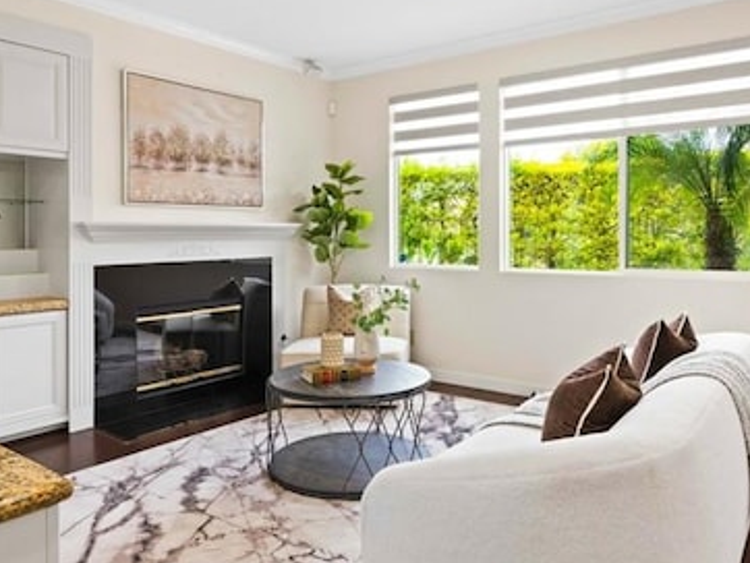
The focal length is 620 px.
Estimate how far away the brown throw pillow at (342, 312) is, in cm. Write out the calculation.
Edge pixels: (341, 286), (341, 334)
Physical size ≈ 37.3 cm
Apparent size = 334 - 286 = 48 px
Depth = focal length × physical size / apparent size = 620 × 37.3 / 48 = 481.8 cm
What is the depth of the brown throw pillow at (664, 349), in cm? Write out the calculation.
Edge pixels: (631, 365), (693, 325)
Physical size ≈ 28.5 cm
Apparent size = √((693 - 631)² + (365 - 325)²) = 74 px
Depth = focal length × physical size / apparent size = 620 × 28.5 / 74 = 238.8 cm
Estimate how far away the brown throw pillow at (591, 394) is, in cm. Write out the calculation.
Edge pixels: (541, 438), (636, 377)
Physical size ≈ 32.6 cm
Apparent size = √((636 - 541)² + (438 - 377)²) = 113 px
Depth = focal length × physical size / apparent size = 620 × 32.6 / 113 = 178.9 cm
